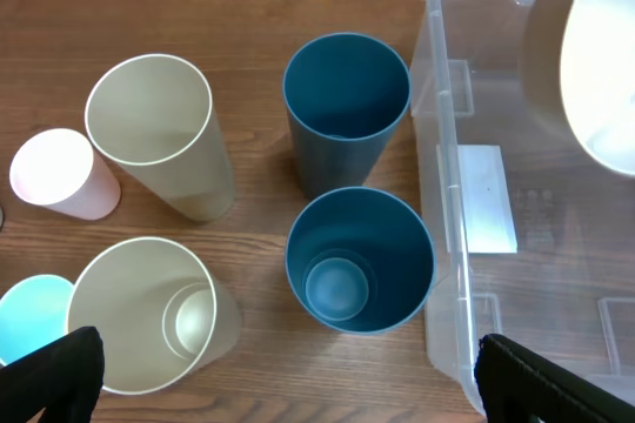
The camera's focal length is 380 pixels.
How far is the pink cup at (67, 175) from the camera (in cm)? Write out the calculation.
Real size ≈ 7.5 cm
Endpoints: (57, 210), (80, 134)
Size in the image = √((80 - 57)² + (210 - 134)²) = 79 px
Distance = focal length × real size / size in the image = 380 × 7.5 / 79 = 36.1 cm
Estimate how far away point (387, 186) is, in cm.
42.0
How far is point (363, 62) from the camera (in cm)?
29.8
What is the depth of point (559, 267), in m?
0.386
